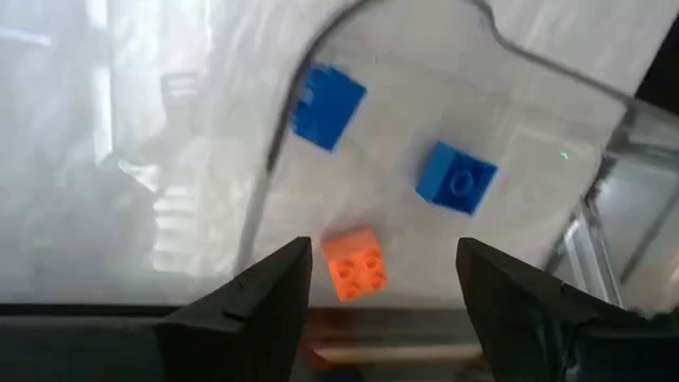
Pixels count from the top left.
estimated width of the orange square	0.035 m
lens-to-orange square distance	0.215 m
